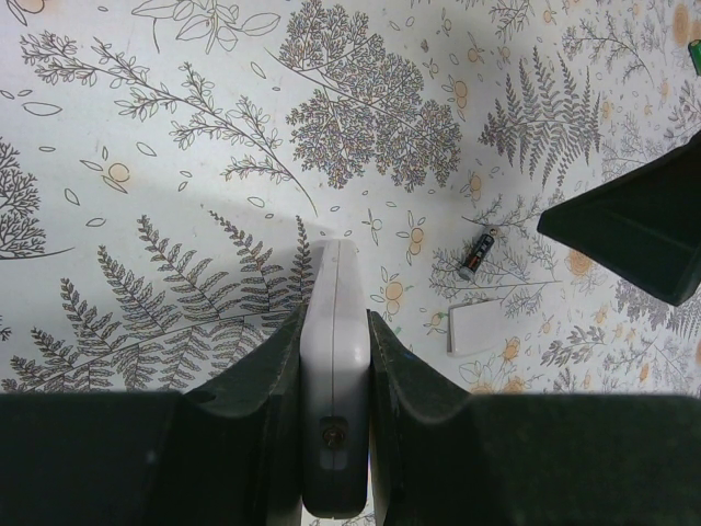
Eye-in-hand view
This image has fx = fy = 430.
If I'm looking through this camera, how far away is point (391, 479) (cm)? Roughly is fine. 7cm
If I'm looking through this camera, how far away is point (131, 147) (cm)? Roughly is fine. 17cm
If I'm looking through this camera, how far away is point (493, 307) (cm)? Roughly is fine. 31cm
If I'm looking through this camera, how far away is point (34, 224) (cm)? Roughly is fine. 16cm
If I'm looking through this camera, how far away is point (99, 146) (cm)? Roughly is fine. 16cm
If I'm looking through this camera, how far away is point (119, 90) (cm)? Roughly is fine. 17cm
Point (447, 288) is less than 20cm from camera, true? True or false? false
